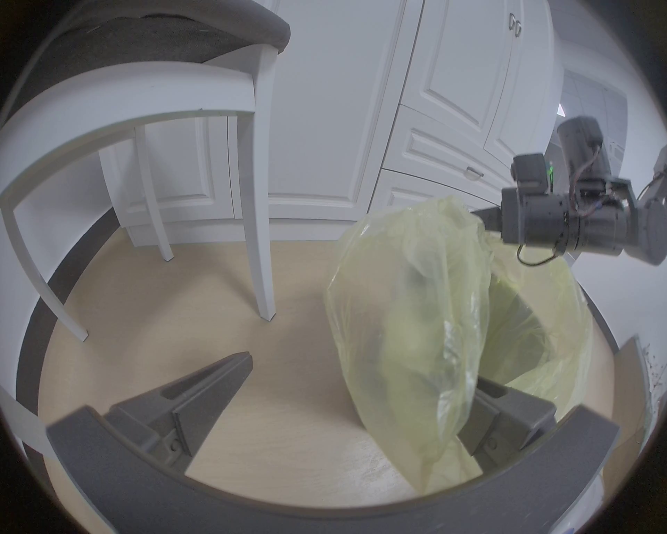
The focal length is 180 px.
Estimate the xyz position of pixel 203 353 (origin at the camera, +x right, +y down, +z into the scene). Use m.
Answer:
(-0.241, 0.159, 0.270)

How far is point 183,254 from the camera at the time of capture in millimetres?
442

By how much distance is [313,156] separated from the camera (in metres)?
0.407

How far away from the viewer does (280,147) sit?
37.3 centimetres

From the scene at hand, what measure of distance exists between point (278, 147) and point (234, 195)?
0.555 feet

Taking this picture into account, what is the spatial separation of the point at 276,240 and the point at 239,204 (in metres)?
0.162

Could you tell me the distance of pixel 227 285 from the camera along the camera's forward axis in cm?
39.9

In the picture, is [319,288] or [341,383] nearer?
[341,383]

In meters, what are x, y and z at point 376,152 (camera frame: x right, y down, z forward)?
(0.117, -0.312, 0.431)

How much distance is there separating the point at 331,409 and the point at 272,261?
385 millimetres

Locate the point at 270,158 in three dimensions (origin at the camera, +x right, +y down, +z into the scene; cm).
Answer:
(-15.2, -26.5, 38.4)

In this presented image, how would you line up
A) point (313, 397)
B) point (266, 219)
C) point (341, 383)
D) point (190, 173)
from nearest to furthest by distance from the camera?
point (266, 219) < point (313, 397) < point (341, 383) < point (190, 173)

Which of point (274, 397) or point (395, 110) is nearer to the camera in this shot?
point (274, 397)

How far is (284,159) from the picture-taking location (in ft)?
1.295

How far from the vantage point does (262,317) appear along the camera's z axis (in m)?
0.355

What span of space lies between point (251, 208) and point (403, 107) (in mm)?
468

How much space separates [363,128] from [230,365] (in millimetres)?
517

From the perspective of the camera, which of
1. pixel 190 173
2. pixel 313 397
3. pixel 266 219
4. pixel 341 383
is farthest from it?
pixel 190 173

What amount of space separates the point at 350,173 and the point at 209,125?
0.372 metres

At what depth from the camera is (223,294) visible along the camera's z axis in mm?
376

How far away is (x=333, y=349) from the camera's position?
33.3cm

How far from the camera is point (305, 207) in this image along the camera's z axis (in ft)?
1.633
